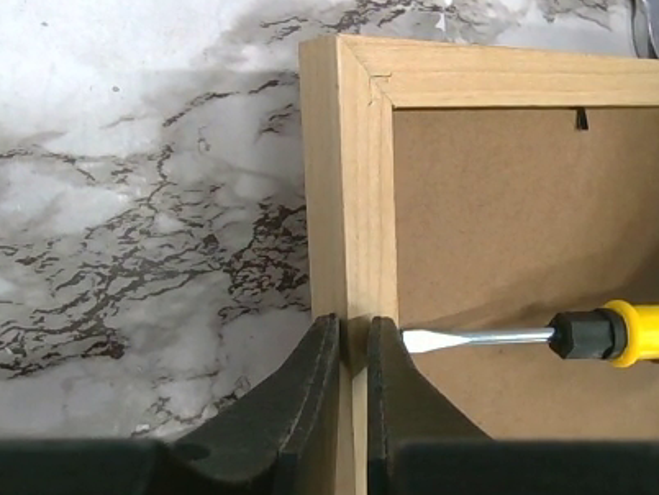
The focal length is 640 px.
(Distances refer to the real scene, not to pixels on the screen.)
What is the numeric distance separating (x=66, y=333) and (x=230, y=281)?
4.3 cm

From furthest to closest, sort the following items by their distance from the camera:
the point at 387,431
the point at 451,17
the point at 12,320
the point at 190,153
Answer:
the point at 451,17 > the point at 190,153 > the point at 12,320 > the point at 387,431

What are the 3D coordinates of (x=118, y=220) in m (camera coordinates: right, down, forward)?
(-0.051, -0.007, 0.161)

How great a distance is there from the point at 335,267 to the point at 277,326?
1.70 inches

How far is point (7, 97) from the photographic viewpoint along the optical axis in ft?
0.483

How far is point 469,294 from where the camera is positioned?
17.9 centimetres

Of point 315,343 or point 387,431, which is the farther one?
point 315,343

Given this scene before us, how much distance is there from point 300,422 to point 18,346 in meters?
0.089

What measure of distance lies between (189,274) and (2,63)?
0.211 feet

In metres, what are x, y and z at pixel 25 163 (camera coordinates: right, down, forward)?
(-0.068, -0.019, 0.150)

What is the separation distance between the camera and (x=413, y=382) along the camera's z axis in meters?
0.102

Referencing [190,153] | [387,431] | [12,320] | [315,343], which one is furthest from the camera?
[190,153]

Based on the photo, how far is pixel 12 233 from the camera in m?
0.149

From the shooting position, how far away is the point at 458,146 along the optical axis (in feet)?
0.555

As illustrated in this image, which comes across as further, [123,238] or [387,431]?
[123,238]

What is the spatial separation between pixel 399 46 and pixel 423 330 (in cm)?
7.2

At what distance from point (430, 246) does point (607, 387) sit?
0.108 m

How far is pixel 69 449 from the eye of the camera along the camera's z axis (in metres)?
0.035

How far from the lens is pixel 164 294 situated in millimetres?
168

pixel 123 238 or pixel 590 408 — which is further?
pixel 590 408

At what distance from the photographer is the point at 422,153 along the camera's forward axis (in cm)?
16.3

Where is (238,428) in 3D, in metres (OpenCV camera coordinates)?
(-0.012, 0.024, 0.085)

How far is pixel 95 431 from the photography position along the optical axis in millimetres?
160
